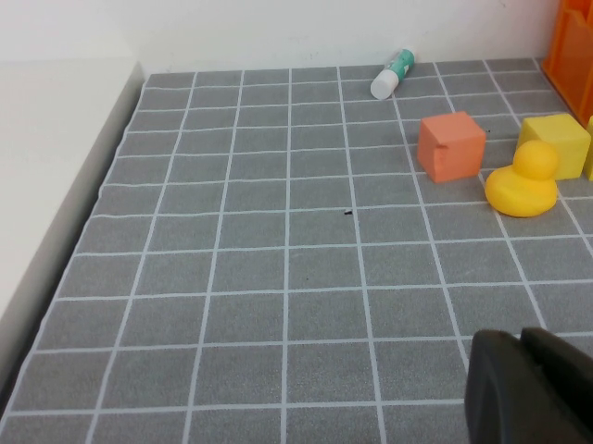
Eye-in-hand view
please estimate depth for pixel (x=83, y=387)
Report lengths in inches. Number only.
11.8

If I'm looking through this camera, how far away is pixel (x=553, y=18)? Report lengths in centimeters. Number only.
54.1

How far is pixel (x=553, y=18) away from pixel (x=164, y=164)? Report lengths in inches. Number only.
15.5

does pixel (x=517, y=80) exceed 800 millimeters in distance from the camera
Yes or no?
No

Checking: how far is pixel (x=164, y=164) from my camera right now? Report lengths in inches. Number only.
18.0

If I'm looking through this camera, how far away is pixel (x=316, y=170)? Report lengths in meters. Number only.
0.438

